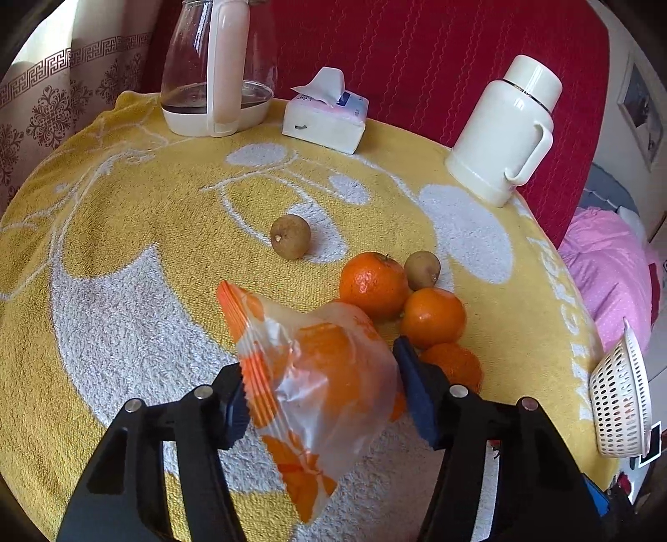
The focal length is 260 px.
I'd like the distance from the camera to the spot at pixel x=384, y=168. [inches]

10.7

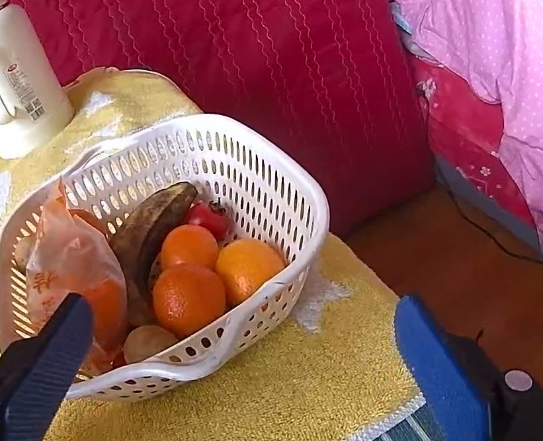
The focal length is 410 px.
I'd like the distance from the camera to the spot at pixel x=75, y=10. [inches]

28.8

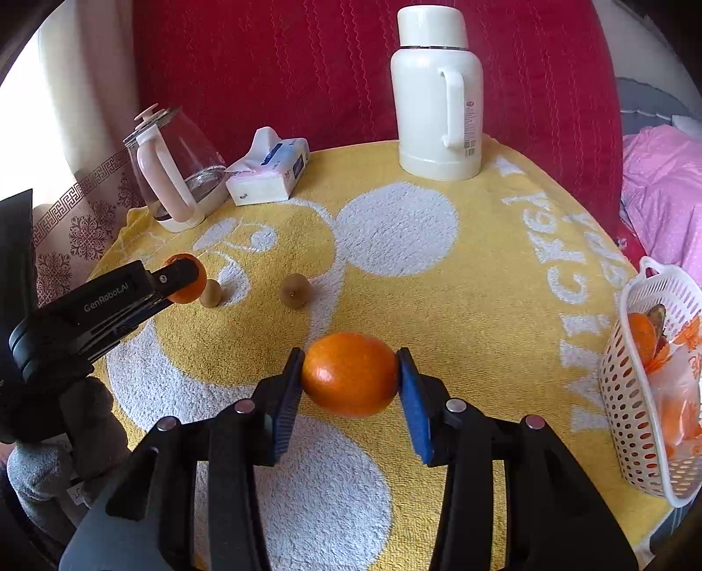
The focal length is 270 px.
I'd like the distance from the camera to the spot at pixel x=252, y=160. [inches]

13.7

